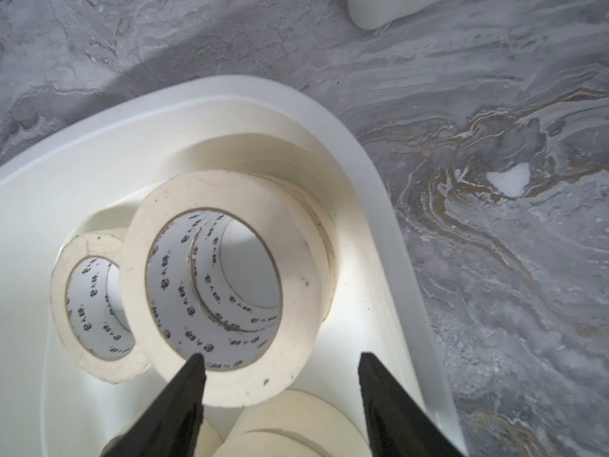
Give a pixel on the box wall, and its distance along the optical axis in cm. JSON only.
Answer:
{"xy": [373, 179], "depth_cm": 9.2}

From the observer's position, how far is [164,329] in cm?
14.0

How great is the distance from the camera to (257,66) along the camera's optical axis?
192mm

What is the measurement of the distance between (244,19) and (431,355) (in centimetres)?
23.4

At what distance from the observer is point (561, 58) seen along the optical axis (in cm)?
15.9

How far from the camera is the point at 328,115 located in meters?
0.094

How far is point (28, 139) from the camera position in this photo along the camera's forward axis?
0.244 m

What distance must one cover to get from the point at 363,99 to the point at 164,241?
15.6 centimetres

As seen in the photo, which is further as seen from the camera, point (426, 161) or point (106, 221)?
point (106, 221)

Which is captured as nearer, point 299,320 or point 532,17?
point 299,320

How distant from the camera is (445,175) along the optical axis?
0.172 m

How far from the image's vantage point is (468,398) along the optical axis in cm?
18.0

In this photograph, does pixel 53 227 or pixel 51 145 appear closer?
pixel 51 145

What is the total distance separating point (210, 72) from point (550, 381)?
305mm

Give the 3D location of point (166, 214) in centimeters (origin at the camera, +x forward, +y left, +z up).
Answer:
(13.1, 7.4, 0.7)

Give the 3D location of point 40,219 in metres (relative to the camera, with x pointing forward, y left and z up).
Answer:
(0.200, 0.225, 0.007)

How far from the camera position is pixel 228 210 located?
0.390 feet
